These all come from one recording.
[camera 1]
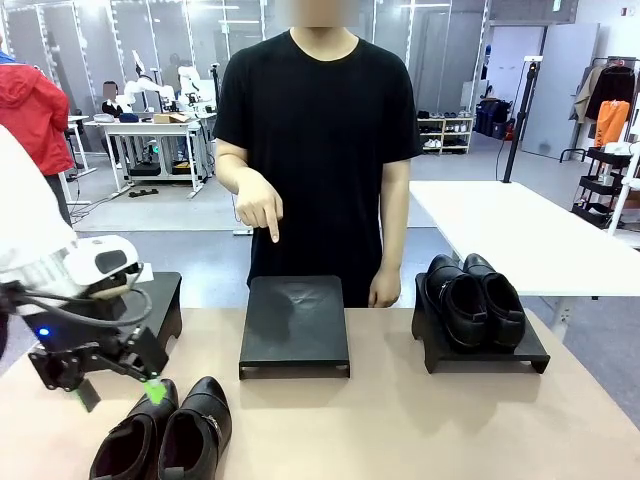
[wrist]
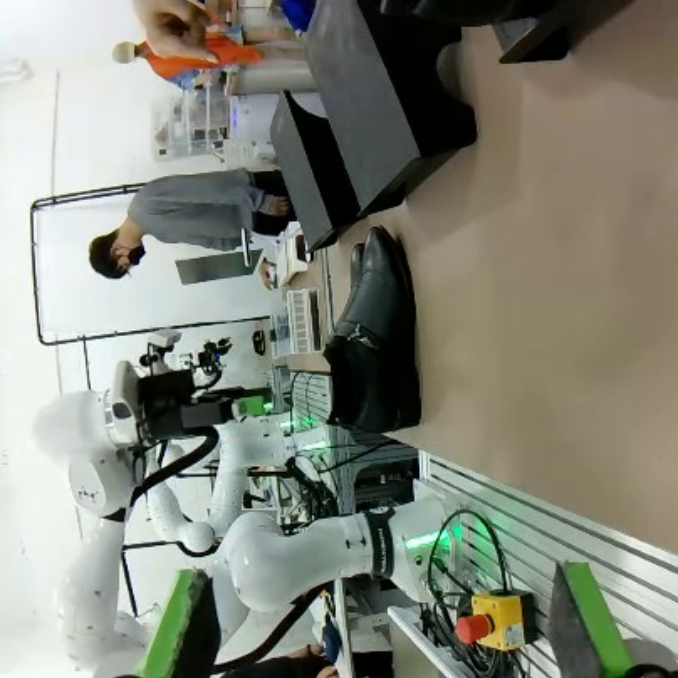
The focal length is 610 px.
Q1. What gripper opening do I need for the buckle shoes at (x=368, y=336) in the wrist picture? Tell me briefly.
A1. About 10.8 cm across.

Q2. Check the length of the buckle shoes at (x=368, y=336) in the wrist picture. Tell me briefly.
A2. 26.2 cm, roughly.

